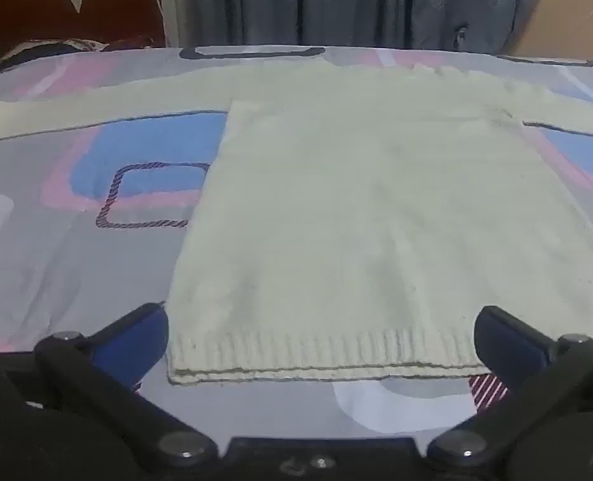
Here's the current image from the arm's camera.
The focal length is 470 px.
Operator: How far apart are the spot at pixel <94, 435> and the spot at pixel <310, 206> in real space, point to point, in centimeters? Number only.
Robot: 35.1
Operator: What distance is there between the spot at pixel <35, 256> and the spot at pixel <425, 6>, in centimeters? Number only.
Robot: 146.9
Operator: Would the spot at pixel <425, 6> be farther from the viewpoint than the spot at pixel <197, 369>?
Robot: yep
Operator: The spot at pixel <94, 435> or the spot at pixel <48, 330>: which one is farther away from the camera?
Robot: spot at pixel <48, 330>
